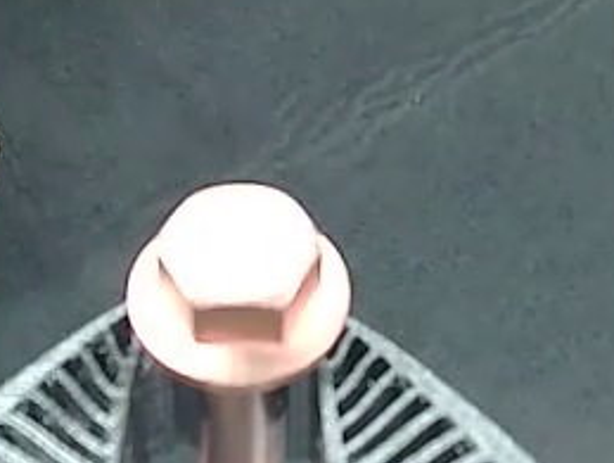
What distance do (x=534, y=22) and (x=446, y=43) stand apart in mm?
52

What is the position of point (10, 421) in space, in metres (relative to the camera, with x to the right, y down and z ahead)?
(-0.028, 0.018, 0.105)

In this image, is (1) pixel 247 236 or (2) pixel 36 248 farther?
(2) pixel 36 248

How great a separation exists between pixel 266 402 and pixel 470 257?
28.3 cm

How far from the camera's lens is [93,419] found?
0.11m

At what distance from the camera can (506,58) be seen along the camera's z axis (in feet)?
1.48

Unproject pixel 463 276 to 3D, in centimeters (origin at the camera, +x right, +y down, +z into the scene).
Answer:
(5.6, 1.6, 38.9)

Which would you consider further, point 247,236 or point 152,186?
point 152,186

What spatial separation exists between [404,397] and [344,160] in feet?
0.94

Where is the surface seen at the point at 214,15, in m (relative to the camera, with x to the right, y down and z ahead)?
(-0.035, -0.080, 0.397)

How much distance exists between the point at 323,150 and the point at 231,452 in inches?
10.52

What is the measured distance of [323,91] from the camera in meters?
0.40

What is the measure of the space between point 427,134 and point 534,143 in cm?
5.0

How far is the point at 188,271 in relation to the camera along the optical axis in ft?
0.36

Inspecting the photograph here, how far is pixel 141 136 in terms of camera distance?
14.21 inches

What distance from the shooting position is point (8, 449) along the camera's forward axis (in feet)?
0.33

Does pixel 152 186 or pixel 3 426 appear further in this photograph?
pixel 152 186

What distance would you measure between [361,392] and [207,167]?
26.2cm

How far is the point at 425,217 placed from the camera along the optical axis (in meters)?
0.40

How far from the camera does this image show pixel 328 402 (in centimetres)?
11.0

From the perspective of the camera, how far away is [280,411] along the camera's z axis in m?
0.12
